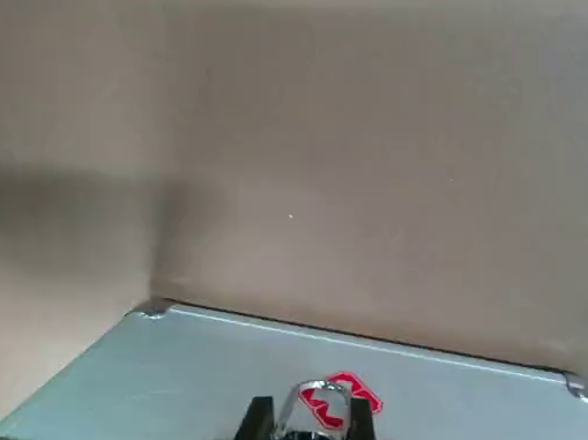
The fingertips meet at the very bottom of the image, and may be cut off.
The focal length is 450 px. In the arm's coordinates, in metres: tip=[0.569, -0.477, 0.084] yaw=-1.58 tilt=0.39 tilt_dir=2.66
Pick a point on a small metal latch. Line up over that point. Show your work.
Small metal latch: at (311, 423)
Where the gripper would land: (313, 421)
Gap right in the image ~ -0.005 m
Gap up in the image ~ -0.017 m
Image right, in the arm's axes = (cos(yaw), sin(yaw)) = (cos(-1.58), sin(-1.58)) = (-0.009, -1.000)
Image up, in the arm's axes = (-sin(yaw), cos(yaw)) = (1.000, -0.009)
Move = gap right * image right + gap up * image up = -0.005 * (-0.009, -1.000) + (-0.017) * (1.000, -0.009) = (-0.017, 0.005) m
Goal = tip + move = (0.569, -0.477) + (-0.017, 0.005) = (0.552, -0.472) m
Distance to move = sqrt((-0.017)**2 + 0.005**2) = 0.018 m
Lined up before the move (within 0.02 m)? 0.018 < 0.02, so yes
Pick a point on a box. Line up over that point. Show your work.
Box: at (451, 397)
Where the gripper would land: (313, 421)
Gap right in the image ~ 0.050 m
Gap up in the image ~ -0.024 m, ignoring height (the point only appears above the landing spot because of the viewpoint)
Image right, in the arm's axes = (cos(yaw), sin(yaw)) = (cos(-1.58), sin(-1.58)) = (-0.009, -1.000)
Image up, in the arm's axes = (-sin(yaw), cos(yaw)) = (1.000, -0.009)
Move = gap right * image right + gap up * image up = 0.050 * (-0.009, -1.000) + (-0.024) * (1.000, -0.009) = (-0.024, -0.050) m
Goal = tip + move = (0.569, -0.477) + (-0.024, -0.050) = (0.545, -0.527) m
Distance to move = sqrt((-0.024)**2 + (-0.050)**2) = 0.055 m
Lined up before the move (within 0.02 m)? 0.055 >= 0.02, so no
